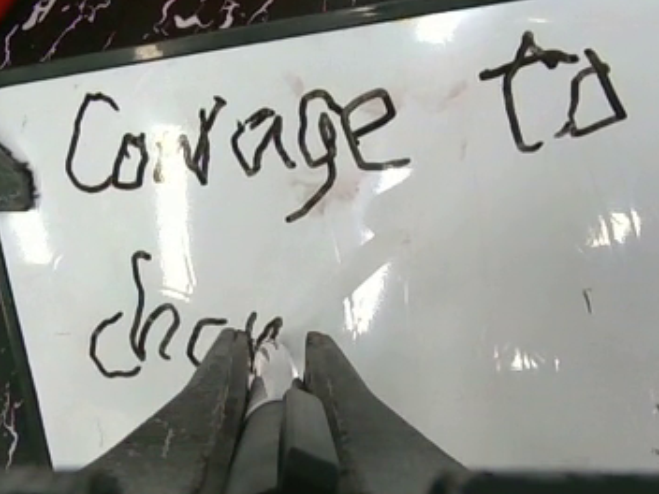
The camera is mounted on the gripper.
**Question:** Does point (x=117, y=395) or point (x=407, y=36) sit farther from the camera?
**Answer:** Point (x=117, y=395).

**Question:** How far from the camera would you say point (x=390, y=317) is?
**Answer:** 8.5 inches.

**Question:** Looking at this photo, what's the depth of point (x=334, y=358)?
**Answer:** 5.6 inches.

**Question:** how about point (x=90, y=115), is it farther than 4 inches from the camera
Answer yes or no.
**Answer:** Yes.

**Question:** Find the distance between point (x=403, y=459) and the camera.
**Answer:** 3.6 inches.

